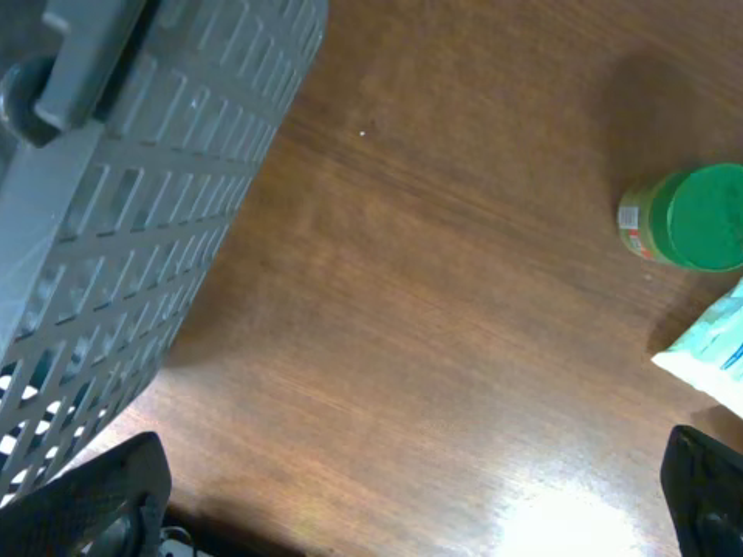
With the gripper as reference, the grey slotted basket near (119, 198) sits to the left.
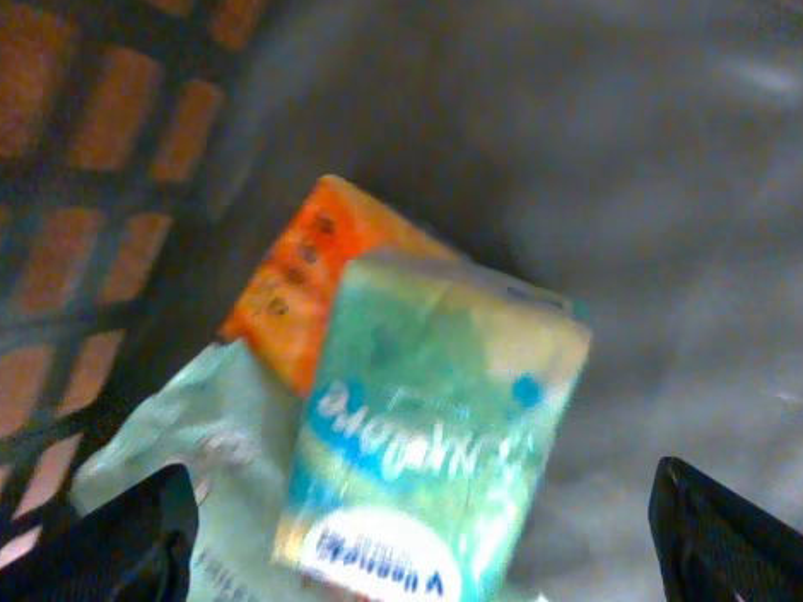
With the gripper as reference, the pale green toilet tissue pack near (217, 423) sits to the left.
